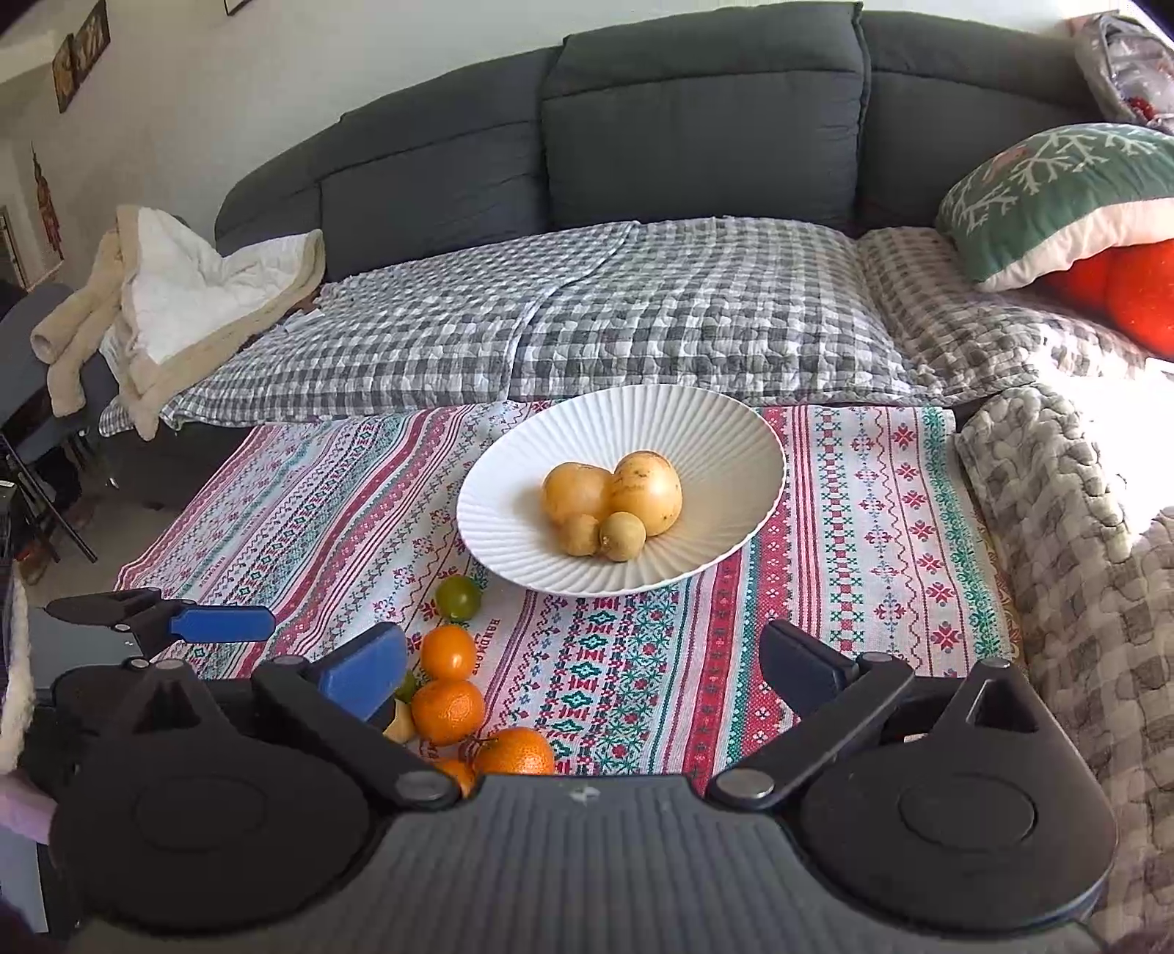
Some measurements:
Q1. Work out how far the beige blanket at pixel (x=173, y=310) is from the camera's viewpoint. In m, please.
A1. 0.963 metres

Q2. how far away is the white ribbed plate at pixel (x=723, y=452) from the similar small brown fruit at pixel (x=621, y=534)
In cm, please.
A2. 10.6 centimetres

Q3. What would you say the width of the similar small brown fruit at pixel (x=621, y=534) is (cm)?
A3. 2.6 centimetres

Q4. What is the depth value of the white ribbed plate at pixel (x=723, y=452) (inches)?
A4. 14.2 inches

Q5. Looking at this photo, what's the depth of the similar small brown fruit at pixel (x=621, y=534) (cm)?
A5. 30.3 centimetres

